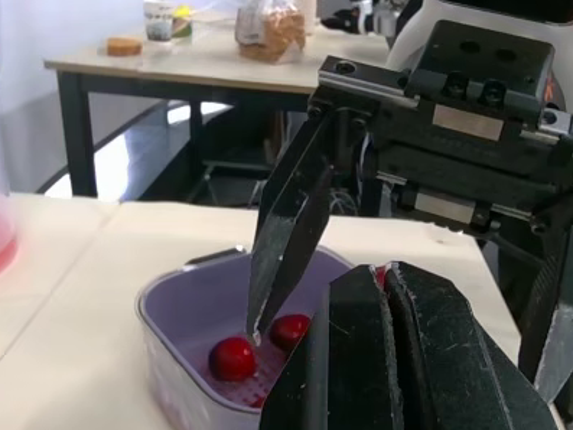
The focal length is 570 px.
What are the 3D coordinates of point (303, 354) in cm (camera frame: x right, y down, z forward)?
(0.2, 1.7, 6.9)

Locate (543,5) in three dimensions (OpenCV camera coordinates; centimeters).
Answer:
(6.4, -5.2, 13.8)

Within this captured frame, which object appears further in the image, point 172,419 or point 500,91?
point 172,419

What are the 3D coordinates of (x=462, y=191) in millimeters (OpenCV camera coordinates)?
(51, -7, 162)

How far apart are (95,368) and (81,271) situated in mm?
147

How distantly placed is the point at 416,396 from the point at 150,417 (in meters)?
0.33

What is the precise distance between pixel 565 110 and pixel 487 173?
0.03 m

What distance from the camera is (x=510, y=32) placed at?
15.0 cm

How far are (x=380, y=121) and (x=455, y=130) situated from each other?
21 mm

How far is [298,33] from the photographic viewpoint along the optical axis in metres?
1.36

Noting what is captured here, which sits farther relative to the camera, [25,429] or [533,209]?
[25,429]

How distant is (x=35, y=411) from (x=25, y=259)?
0.21 meters

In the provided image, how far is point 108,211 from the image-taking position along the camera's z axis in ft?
2.10

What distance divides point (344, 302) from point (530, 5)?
4.13 inches

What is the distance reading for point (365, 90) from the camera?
0.501 feet

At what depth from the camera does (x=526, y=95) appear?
0.453 ft

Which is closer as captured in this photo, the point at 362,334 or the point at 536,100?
the point at 362,334

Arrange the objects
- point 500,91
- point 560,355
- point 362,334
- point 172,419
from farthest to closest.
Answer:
point 172,419
point 500,91
point 560,355
point 362,334

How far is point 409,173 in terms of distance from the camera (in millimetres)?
166

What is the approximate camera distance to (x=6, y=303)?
47.6 cm

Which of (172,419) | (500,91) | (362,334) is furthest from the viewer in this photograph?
(172,419)

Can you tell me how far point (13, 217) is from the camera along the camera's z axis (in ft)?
1.88

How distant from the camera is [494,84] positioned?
0.465 feet
